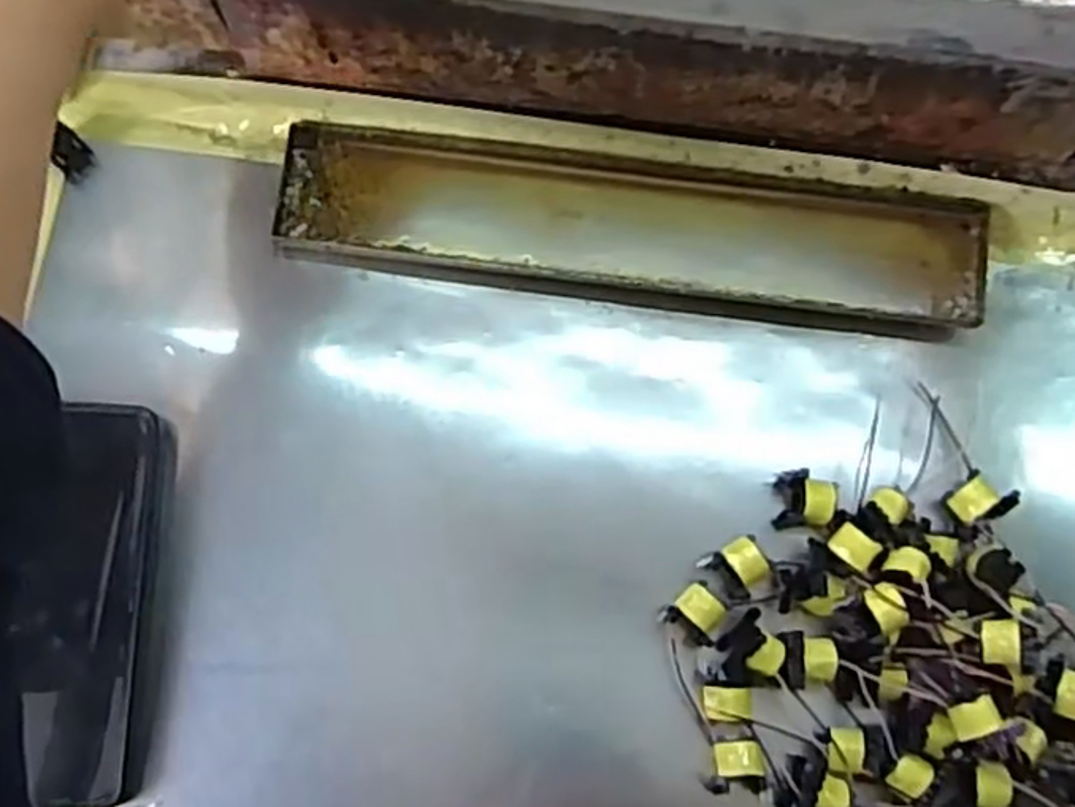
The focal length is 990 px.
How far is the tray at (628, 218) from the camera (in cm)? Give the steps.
Edge pixels: (277, 186), (987, 277)
Real size ~ 30.8 cm
Size in pixels = sqrt((987 - 277)**2 + (277 - 186)**2) = 716 px
Depth = focal length * real size / size in pixels = 990 * 30.8 / 716 = 42.6 cm
